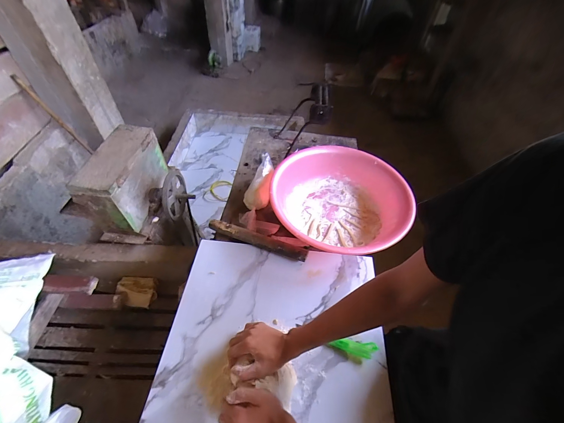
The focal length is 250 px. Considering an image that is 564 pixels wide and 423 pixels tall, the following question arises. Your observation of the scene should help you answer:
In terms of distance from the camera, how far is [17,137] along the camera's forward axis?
1.284 metres

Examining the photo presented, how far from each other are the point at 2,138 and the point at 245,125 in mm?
1716

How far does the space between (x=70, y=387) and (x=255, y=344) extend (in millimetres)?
773

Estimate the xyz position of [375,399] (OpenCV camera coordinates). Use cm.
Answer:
(19.0, 38.6, 50.8)

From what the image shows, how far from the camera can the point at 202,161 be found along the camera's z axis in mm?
2233

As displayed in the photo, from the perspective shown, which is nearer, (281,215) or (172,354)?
(172,354)

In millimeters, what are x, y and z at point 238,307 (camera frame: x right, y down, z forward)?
(-107, 239, 617)

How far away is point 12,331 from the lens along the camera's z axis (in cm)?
65.9

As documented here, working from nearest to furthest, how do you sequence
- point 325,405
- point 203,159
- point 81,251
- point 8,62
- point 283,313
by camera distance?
point 325,405 < point 283,313 < point 81,251 < point 8,62 < point 203,159

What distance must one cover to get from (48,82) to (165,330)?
1.442 m

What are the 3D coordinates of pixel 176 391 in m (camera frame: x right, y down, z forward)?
(-0.213, 0.366, 0.505)

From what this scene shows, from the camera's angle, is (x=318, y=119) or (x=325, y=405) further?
(x=318, y=119)

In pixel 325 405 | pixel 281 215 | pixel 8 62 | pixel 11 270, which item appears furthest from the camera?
pixel 8 62

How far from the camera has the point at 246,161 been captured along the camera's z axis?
0.998m

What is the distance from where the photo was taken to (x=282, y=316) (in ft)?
1.987

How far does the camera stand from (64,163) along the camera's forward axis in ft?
4.844

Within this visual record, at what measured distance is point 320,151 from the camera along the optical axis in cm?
87.9

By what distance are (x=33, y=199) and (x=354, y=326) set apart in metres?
1.663

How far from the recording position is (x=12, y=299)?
0.682 metres

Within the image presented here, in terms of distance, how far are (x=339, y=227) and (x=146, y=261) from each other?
0.704 metres

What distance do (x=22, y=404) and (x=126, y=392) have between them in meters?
0.263

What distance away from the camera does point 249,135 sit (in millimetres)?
1115

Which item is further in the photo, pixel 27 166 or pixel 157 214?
pixel 27 166
